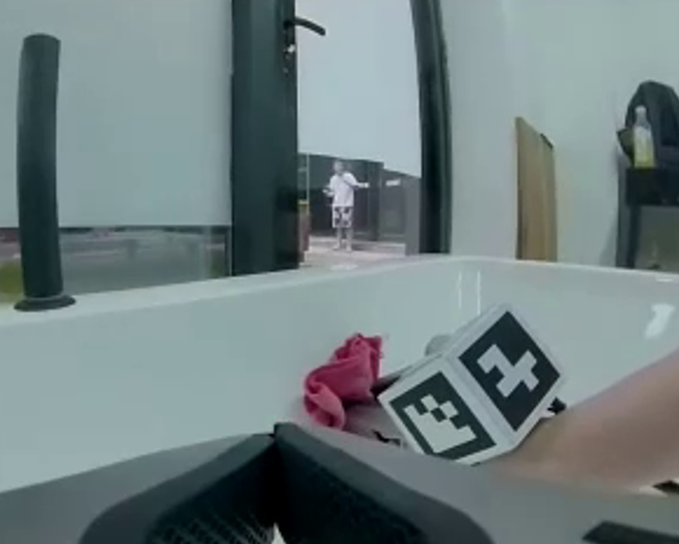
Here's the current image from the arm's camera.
Judging by eye, the cloth near (340,376) is 314mm from the camera.
Looking at the spot at (40,324) and the spot at (317,256), the one further back is the spot at (317,256).
Looking at the spot at (221,366) and the spot at (132,329), the one further back is the spot at (221,366).
